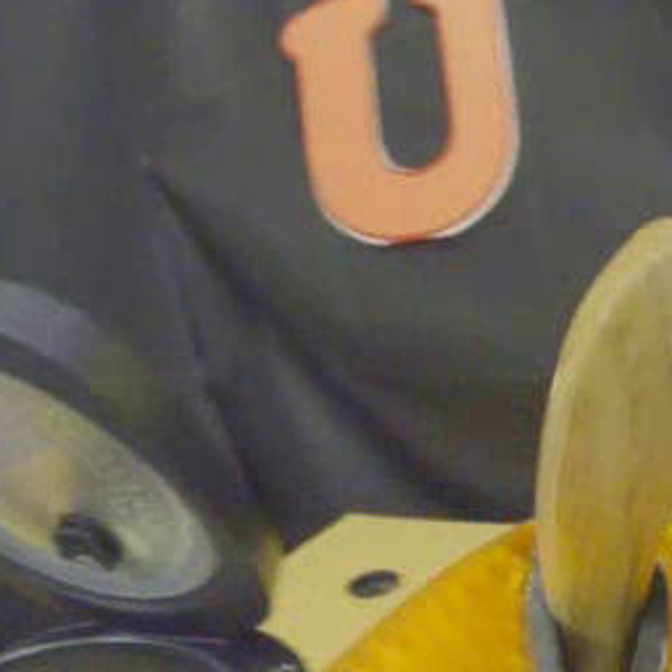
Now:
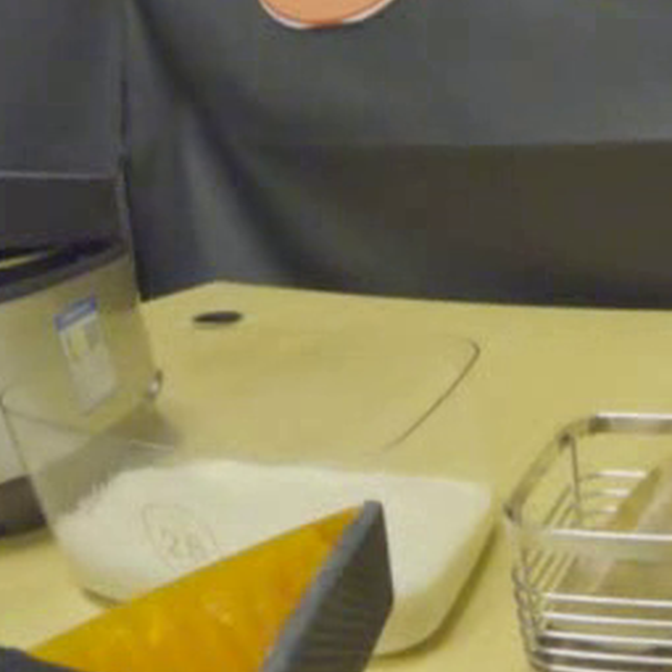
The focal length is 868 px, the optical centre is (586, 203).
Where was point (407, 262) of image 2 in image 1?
hidden
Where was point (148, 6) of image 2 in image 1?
[191, 212]
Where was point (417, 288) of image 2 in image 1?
hidden
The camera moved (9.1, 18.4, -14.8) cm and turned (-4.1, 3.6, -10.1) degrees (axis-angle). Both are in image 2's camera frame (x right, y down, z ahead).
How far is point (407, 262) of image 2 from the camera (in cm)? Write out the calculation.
In image 1: hidden, so can't triangulate
Depth ≈ 97.8 cm
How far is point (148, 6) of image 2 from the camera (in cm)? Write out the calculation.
In image 1: (191, 212)
Lens distortion: too large to triangulate
Depth ≈ 118.6 cm
